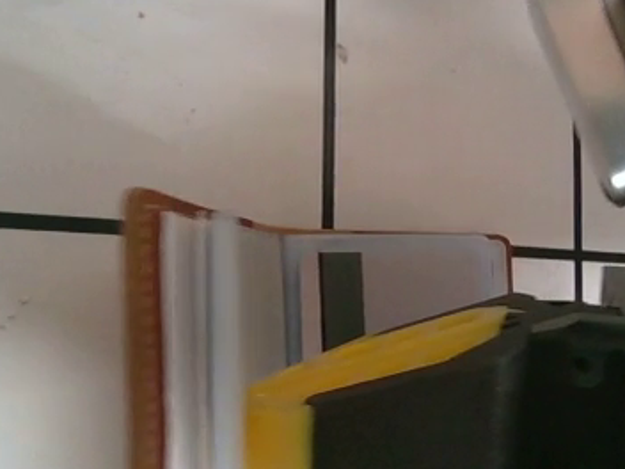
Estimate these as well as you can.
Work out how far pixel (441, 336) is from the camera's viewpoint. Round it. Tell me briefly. 5 inches from the camera.
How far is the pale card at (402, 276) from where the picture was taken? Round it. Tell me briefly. Depth: 8 inches.
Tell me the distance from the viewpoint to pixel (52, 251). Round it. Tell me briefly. Roughly 7 inches.
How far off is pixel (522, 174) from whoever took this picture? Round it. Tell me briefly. 9 inches, roughly.
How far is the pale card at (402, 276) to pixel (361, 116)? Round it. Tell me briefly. They're about 2 inches apart.
